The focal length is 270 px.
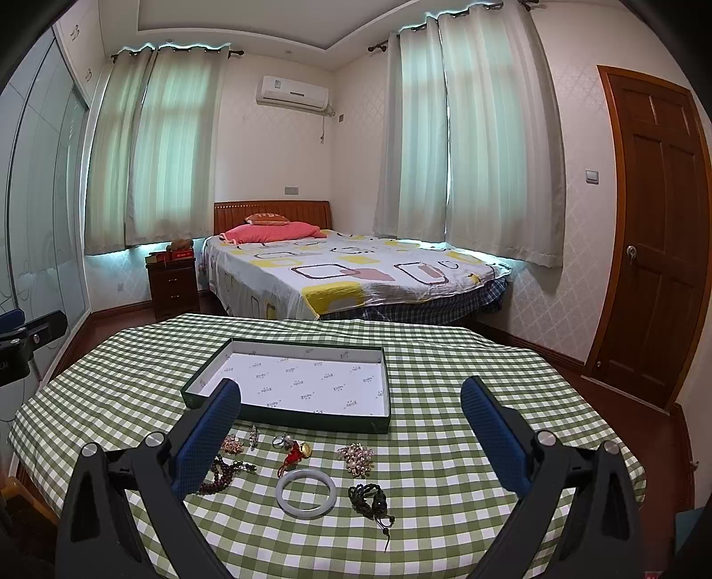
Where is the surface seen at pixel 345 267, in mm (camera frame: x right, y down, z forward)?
(-12, -161, 1137)

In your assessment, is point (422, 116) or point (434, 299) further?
point (422, 116)

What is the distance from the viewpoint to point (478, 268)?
1467 millimetres

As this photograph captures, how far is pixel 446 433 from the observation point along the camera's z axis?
0.352 meters

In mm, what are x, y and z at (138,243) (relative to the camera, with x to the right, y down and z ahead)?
(-1878, -562, 1868)

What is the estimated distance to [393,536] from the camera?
0.200 m

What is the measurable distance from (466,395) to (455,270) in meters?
1.392

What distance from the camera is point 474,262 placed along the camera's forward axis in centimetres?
154.7

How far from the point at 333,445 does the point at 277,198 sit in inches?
113.03

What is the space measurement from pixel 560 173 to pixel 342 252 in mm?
1455

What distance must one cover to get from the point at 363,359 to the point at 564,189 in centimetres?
161.3

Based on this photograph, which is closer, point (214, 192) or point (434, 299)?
point (434, 299)

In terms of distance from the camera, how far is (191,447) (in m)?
0.067

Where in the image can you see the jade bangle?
[305,493]

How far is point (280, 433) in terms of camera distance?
0.350 m

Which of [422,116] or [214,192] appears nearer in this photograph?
[422,116]

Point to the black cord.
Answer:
(370, 499)

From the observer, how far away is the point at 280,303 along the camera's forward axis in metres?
0.906

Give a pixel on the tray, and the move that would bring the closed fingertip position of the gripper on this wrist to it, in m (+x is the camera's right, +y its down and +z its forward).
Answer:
(285,417), offset (-0.089, 0.119, 0.228)

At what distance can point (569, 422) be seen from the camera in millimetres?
324
